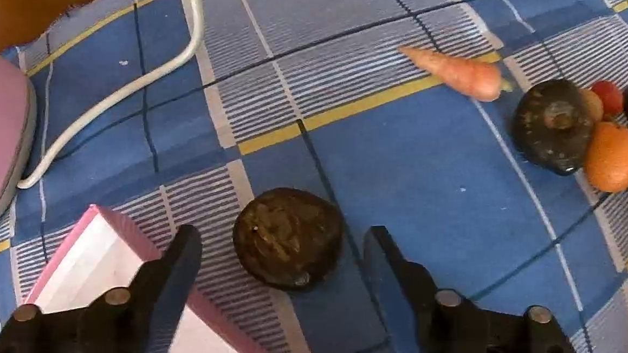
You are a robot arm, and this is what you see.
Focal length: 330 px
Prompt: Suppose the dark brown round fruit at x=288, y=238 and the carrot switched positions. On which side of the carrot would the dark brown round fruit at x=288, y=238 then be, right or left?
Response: right

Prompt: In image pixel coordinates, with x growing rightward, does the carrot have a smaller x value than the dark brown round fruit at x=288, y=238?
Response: no

